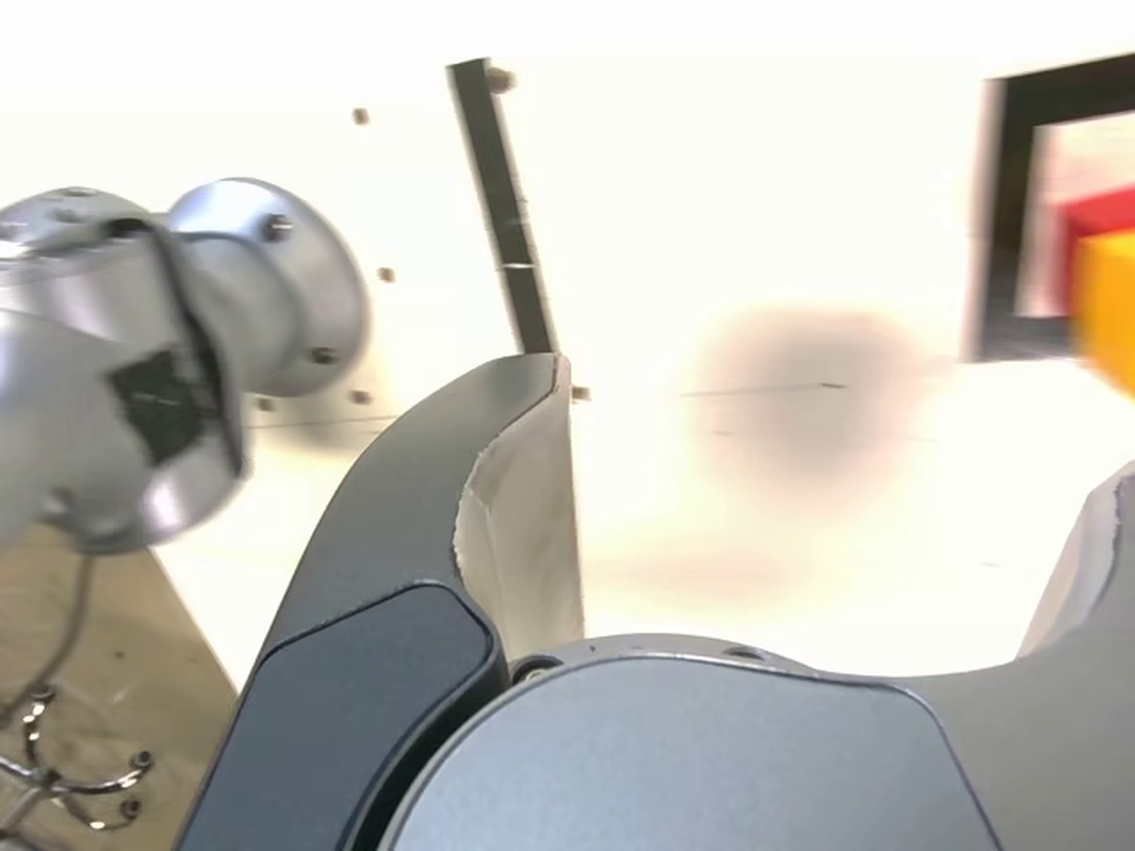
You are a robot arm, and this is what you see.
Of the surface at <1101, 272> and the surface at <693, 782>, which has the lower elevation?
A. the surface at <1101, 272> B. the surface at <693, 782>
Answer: A. the surface at <1101, 272>
